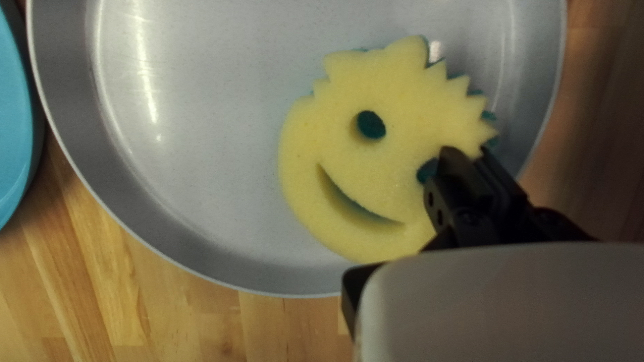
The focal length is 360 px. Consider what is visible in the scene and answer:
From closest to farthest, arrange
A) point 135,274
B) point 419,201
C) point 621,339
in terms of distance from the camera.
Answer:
1. point 621,339
2. point 419,201
3. point 135,274

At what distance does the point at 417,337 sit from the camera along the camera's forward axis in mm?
63

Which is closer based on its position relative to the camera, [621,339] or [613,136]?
[621,339]

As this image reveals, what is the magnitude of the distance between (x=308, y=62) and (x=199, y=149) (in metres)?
0.080

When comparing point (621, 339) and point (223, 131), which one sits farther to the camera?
point (223, 131)

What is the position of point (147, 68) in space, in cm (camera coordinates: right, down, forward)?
(-9.1, -5.9, 19.0)

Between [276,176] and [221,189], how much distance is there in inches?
1.38

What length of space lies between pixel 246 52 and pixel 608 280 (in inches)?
6.80

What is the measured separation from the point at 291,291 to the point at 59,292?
176mm

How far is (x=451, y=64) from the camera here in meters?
0.184

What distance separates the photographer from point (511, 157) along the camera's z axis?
0.617ft

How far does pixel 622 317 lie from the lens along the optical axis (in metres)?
0.063

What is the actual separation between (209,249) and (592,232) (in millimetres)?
242

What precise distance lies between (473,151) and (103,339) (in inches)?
11.71

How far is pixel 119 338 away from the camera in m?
0.275

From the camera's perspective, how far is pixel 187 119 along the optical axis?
20.0 centimetres

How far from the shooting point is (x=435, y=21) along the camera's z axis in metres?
0.177

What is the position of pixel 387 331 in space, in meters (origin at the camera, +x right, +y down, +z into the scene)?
(0.012, 0.028, 0.065)

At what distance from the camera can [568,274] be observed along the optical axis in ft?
0.235

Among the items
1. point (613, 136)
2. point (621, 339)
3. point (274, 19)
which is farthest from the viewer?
point (613, 136)

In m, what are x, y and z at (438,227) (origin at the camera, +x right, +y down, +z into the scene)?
(0.045, 0.018, 0.133)

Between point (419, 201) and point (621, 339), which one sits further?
point (419, 201)

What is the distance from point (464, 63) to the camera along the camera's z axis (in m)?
0.184
